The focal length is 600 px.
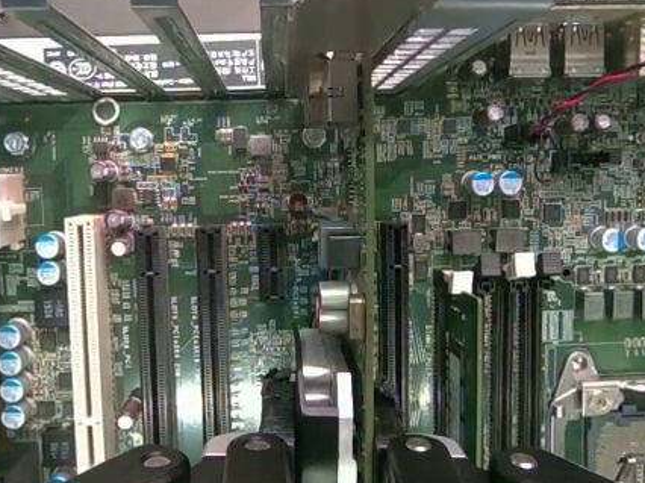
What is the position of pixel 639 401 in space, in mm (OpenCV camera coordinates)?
(113, 57, 219)

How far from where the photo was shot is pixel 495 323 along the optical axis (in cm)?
21.0

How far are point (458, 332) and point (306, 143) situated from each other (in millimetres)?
80

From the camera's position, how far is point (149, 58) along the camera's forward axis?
5.43 inches

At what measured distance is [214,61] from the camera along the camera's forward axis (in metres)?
0.144

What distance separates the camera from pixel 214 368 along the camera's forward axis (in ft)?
0.677

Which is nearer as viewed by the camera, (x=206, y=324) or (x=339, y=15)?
(x=339, y=15)

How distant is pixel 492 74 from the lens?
199mm

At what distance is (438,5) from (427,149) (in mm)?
112

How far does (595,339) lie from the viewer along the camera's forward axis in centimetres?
21.7

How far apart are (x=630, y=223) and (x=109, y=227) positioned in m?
0.179

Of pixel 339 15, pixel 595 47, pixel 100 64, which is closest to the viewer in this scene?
pixel 339 15

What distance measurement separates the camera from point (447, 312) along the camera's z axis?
0.203 metres

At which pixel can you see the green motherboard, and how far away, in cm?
[208, 208], 20.1 cm

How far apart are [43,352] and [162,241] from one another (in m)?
0.056

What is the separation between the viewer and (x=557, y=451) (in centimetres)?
21.9

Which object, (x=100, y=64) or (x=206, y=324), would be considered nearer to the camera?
(x=100, y=64)

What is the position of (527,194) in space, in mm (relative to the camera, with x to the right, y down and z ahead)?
(71, -16, 210)

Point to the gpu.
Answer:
(338, 297)
